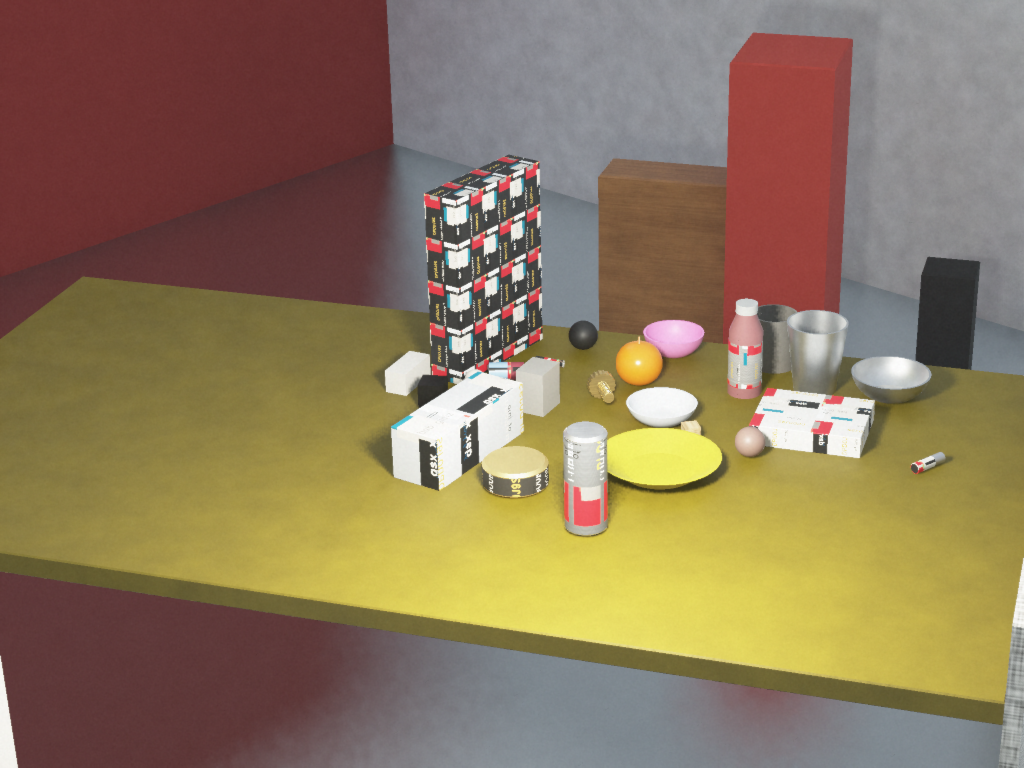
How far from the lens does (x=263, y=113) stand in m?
6.283

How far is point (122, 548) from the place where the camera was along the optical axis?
2437mm

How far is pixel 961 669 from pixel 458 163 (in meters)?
4.549

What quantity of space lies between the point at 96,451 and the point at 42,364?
0.313 metres

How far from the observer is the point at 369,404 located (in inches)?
109.65

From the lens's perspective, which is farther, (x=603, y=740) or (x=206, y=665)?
(x=206, y=665)

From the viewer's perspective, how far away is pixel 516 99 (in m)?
6.261

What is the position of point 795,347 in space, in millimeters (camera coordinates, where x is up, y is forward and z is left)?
(50, 2747, -388)

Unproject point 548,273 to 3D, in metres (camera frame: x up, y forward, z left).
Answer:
(0.312, 5.666, -0.103)

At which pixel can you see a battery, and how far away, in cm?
(504,369), 283.0 cm

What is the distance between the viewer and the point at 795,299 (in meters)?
4.616

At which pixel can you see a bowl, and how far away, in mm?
(674,337), 2941 mm

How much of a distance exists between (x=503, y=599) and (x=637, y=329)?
257.5 centimetres

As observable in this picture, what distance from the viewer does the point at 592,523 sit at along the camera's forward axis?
7.958ft

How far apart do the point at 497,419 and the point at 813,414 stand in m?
0.420

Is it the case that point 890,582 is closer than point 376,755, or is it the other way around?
point 890,582

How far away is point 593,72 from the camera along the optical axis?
5995 millimetres

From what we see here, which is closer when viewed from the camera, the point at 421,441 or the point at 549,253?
the point at 421,441

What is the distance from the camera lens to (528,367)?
2736 millimetres
